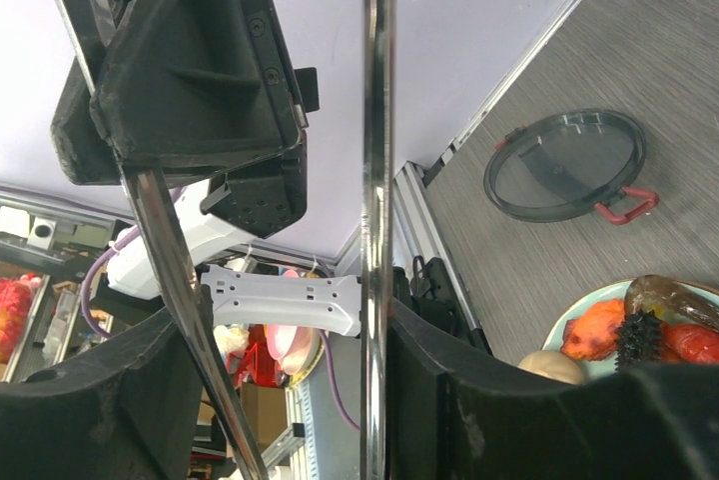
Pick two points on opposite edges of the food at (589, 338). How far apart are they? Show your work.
True span: about 5.4 cm
Endpoints: (584, 359), (600, 302)
Span in pixels = sqrt((600 - 584)^2 + (359 - 302)^2) = 59 px
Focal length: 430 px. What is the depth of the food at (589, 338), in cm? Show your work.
Distance from the camera = focal length * true span / span in pixels = 430 * 5.4 / 59 = 39.4 cm
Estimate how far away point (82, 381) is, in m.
0.07
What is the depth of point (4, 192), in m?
0.72
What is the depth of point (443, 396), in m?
0.07
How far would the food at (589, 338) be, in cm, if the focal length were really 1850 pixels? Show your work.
Distance from the camera = focal length * true span / span in pixels = 1850 * 5.4 / 59 = 169.3 cm
